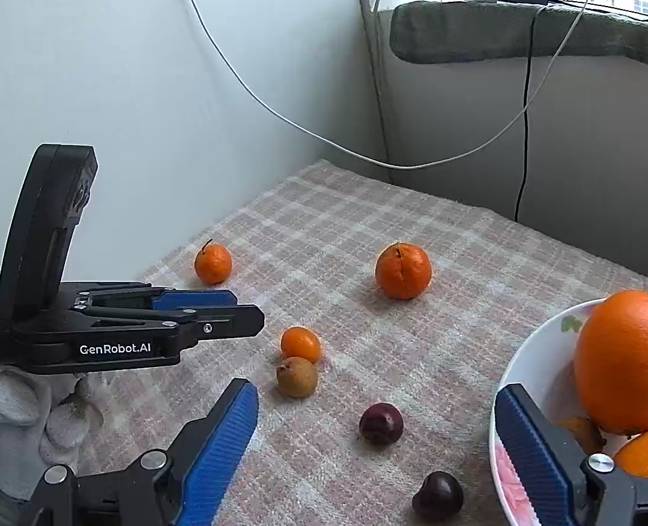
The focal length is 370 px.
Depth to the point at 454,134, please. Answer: Roughly 44.7 centimeters from the viewpoint.
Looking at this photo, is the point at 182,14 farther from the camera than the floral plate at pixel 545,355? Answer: Yep
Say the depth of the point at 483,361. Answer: 20.9 centimeters.
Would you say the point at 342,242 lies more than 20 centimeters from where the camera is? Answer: Yep
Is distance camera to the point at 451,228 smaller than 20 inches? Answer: Yep
